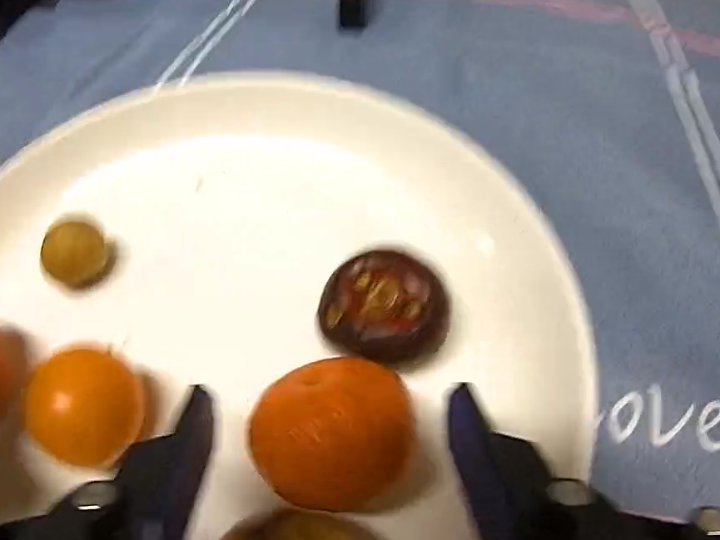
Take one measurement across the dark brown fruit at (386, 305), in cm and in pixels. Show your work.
Actual size ≈ 4.1 cm
Endpoints: (324, 287), (449, 324)
Size in pixels = √((449 − 324)² + (324 − 287)²) = 130 px
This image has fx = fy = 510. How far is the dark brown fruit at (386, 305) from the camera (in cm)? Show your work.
Depth = focal length × actual size ÷ size in pixels = 510 × 4.1 ÷ 130 = 16.1 cm
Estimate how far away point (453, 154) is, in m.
0.184
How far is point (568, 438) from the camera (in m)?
0.122
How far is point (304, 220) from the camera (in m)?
0.201
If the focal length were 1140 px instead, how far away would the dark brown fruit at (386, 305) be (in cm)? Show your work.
Depth = focal length × actual size ÷ size in pixels = 1140 × 4.1 ÷ 130 = 36.0 cm
